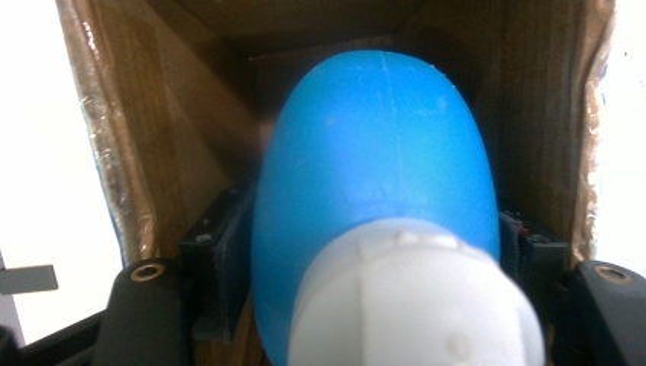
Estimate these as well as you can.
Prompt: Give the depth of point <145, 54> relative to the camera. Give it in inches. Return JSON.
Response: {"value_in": 3.1}

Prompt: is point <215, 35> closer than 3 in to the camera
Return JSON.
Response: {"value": false}

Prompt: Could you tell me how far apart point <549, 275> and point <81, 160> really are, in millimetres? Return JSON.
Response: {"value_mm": 284}

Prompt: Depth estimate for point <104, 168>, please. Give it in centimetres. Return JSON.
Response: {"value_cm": 6.4}

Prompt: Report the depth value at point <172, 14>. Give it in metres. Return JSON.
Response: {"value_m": 0.096}

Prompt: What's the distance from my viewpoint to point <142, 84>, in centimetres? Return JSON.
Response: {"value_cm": 7.5}

